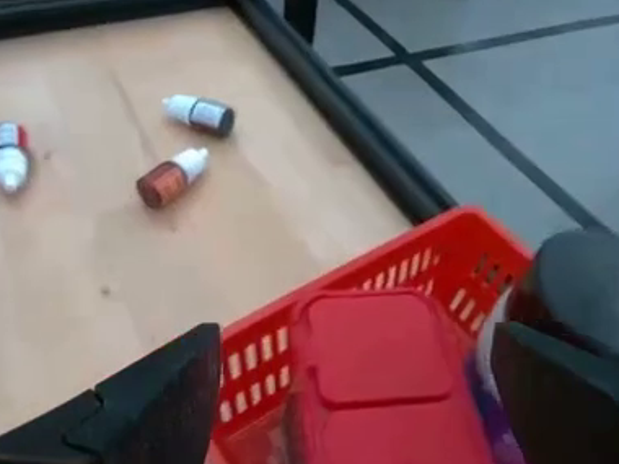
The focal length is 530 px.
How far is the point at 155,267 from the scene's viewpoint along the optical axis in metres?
0.268

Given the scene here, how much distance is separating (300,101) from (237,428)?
0.241 metres

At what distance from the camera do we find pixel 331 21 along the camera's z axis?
90.58 inches

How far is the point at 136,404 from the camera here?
0.068 meters

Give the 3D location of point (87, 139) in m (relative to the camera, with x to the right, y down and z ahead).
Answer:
(-0.140, -0.058, 0.331)

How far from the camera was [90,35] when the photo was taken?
41.4cm

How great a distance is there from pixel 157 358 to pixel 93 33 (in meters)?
0.402

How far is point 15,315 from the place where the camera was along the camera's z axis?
243mm

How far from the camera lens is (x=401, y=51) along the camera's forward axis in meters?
2.189

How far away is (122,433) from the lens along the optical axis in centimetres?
6.2

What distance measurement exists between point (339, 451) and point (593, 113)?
2.213m

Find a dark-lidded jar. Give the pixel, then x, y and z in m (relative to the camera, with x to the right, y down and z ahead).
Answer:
[611, 297], at (0.077, 0.017, 0.134)

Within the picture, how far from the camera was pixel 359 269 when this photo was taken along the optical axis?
0.666 ft

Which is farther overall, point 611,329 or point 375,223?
point 375,223

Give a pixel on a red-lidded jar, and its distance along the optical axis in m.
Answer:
[380, 394], 0.141 m

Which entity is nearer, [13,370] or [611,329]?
[611,329]

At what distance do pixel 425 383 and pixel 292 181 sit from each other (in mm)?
195

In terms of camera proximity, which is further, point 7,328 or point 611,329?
point 7,328

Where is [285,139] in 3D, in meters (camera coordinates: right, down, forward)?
(-0.016, -0.060, 0.347)
